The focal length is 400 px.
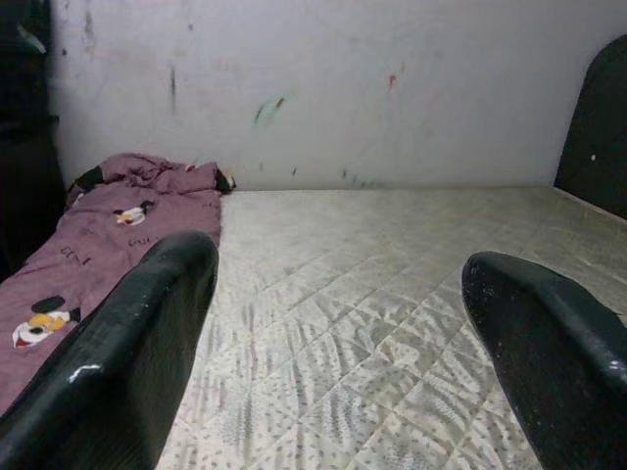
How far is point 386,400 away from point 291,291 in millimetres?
327

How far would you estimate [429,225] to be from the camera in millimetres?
1190

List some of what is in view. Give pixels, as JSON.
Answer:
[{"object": "wall", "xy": [322, 87]}]

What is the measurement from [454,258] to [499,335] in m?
0.97

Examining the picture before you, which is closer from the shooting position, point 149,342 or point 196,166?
point 149,342

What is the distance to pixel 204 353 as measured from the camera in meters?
0.67

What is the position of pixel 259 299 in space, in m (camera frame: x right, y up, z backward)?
(-0.114, -0.138, -0.822)

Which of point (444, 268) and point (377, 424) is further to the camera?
point (444, 268)

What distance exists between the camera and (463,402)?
0.59 meters

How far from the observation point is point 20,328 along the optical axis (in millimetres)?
702

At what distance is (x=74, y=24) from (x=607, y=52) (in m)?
1.70

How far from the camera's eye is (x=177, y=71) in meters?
1.25

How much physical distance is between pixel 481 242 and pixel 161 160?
3.421 ft

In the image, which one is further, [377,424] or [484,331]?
[377,424]

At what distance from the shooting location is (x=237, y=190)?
141.6 cm

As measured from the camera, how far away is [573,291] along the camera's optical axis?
0.239ft

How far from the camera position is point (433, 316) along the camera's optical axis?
0.78 metres

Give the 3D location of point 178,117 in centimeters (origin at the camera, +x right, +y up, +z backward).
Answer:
(-44.4, 37.6, -130.3)
